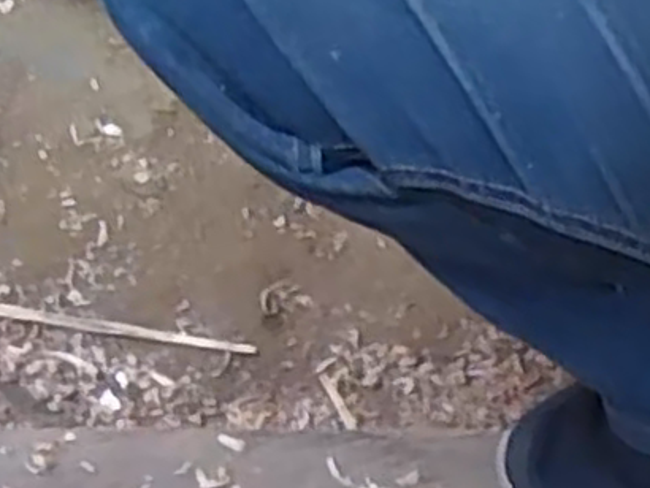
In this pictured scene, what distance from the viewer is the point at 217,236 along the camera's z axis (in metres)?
0.893

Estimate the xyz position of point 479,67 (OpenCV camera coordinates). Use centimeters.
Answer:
(4.7, -5.3, 34.8)

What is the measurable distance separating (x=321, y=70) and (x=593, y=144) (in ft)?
0.286

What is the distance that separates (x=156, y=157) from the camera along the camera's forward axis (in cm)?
93.6

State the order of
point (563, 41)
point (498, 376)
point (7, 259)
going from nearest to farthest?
point (563, 41) < point (498, 376) < point (7, 259)

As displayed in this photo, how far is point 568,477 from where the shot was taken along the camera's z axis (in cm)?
58.9

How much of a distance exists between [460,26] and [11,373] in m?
0.634

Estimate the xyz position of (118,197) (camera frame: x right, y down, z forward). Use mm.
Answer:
(-174, -39, 927)

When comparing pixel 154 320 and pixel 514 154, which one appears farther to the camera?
pixel 154 320

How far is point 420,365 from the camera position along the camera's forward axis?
84.8 cm

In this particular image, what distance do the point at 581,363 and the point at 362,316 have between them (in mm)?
351

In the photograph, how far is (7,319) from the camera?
2.972 feet

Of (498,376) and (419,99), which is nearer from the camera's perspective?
(419,99)

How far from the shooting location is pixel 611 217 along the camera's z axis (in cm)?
36.2

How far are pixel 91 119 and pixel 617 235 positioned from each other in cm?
66.7

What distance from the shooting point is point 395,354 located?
852 mm

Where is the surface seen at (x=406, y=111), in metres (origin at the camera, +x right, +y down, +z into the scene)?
(0.025, -0.041, 0.357)

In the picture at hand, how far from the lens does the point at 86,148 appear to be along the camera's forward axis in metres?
0.949

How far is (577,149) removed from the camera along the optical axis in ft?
1.157

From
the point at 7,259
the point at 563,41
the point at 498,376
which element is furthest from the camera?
the point at 7,259

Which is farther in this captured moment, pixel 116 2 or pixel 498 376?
pixel 498 376

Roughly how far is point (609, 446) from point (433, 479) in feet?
0.318

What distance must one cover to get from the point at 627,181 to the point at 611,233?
19 millimetres
